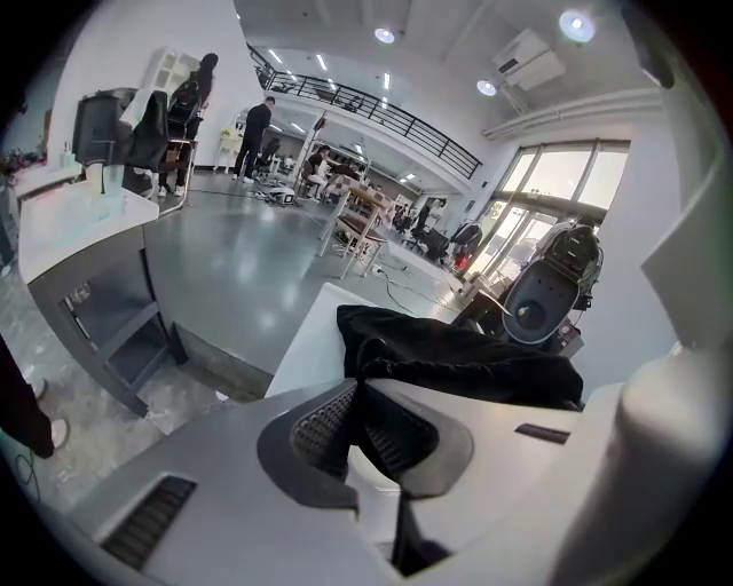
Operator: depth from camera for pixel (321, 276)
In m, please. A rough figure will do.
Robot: Approximately 1.32 m.
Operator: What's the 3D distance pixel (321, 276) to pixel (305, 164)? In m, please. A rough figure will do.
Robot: Approximately 3.39 m.
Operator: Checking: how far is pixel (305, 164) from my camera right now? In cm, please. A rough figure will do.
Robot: Approximately 315 cm.
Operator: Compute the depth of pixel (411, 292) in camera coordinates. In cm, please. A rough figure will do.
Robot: Approximately 197 cm.
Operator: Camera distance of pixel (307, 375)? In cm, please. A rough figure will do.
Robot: Approximately 20 cm.
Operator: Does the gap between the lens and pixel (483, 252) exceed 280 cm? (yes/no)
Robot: Yes.
